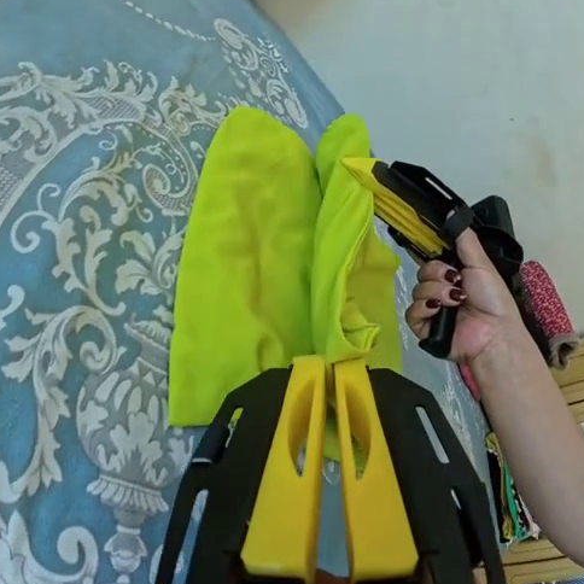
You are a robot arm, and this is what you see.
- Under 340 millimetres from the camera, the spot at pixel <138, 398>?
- Yep.
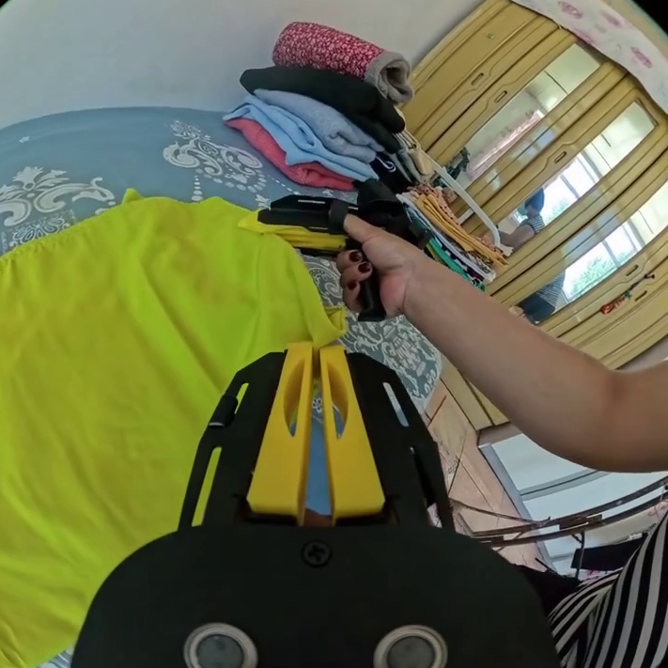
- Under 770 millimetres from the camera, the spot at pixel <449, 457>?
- Nope.
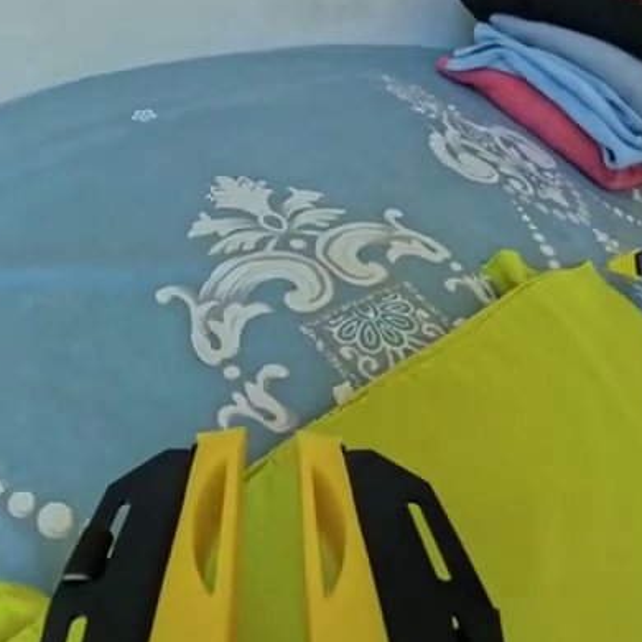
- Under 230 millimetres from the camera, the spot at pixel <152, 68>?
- Nope.
